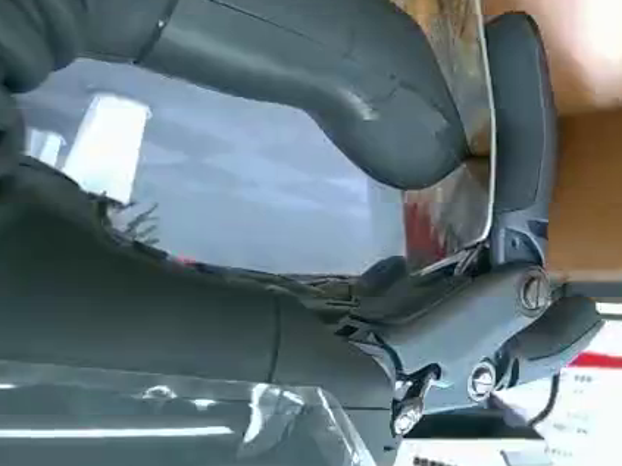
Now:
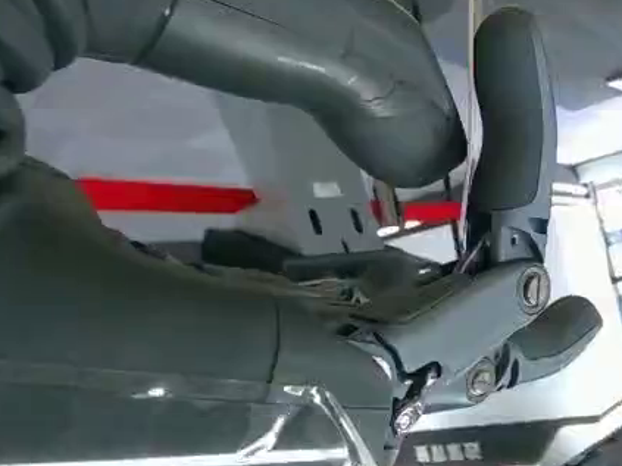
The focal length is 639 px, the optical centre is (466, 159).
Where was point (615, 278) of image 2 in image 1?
out of view
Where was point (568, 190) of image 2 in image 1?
out of view
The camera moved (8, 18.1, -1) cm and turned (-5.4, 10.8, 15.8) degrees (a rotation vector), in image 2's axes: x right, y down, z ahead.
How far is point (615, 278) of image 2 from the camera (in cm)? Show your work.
In image 1: out of view, so can't triangulate
Estimated depth ≈ 583.1 cm
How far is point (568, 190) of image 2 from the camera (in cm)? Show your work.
In image 1: out of view, so can't triangulate
Estimated depth ≈ 589.9 cm
